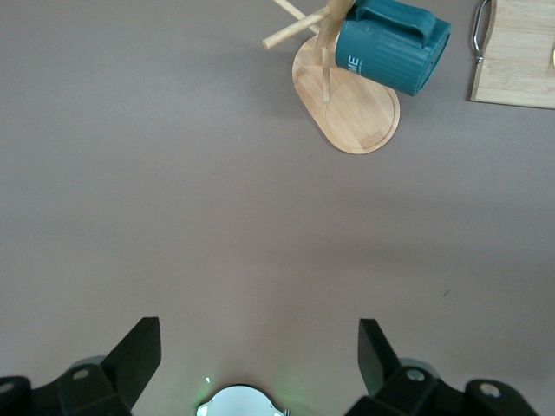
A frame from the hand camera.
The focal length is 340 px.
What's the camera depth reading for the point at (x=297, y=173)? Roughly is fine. Roughly 616 millimetres.
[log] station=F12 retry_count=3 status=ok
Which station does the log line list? The log line lists station F12.
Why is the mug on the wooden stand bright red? The mug isn't red; it's teal.
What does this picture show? A robot gripper's view of a plain grey surface with a teal mug hanging on a wooden stand and part of a wooden board near the top.
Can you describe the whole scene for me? Two black gripper fingers reach in from the bottom over a mostly bare grey surface, with a rounded white object between them at the lower edge. Near the top, a teal mug hangs on a light wooden stand with an oval base. A wooden board with a metal handle is partly visible in the upper right corner.
